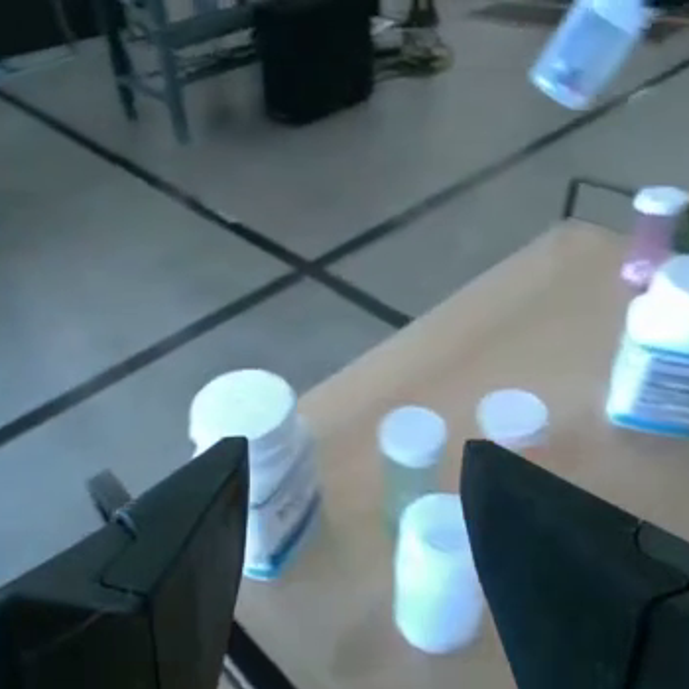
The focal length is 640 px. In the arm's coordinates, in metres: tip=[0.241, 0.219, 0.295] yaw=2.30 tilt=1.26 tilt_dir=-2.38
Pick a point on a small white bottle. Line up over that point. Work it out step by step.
Small white bottle: at (436, 571)
Spot straight below the gripper: below the image
Error right in the image ≈ 0.023 m
Error up in the image ≈ 0.051 m
Image right, in the arm's axes = (cos(yaw), sin(yaw)) = (cos(2.30), sin(2.30)) = (-0.666, 0.746)
Image up, in the arm's axes = (-sin(yaw), cos(yaw)) = (-0.746, -0.666)
Move = error right × image right + error up × image up = 0.023 × (-0.666, 0.746) + 0.051 × (-0.746, -0.666) = (-0.053, -0.017) m
Target = tip + move = (0.241, 0.219) + (-0.053, -0.017) = (0.188, 0.202) m
Distance to move = √((-0.053)² + (-0.017)²) = 0.056 m
Lined up before moving (within 0.02 m)? 0.056 ≥ 0.02, so no
